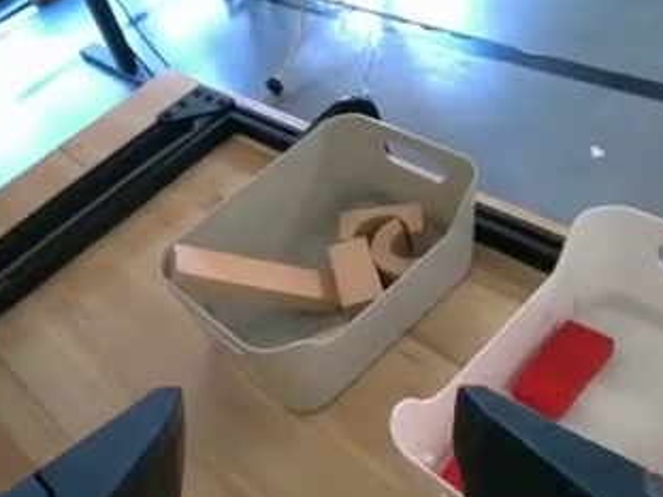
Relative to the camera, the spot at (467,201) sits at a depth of 18.8 in.
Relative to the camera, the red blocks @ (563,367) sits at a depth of 16.8 in.
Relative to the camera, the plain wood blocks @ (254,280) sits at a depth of 19.1 in.
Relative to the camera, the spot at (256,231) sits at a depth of 21.5 in.
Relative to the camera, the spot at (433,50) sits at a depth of 100.2 in.
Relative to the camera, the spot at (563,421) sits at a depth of 16.3 in.
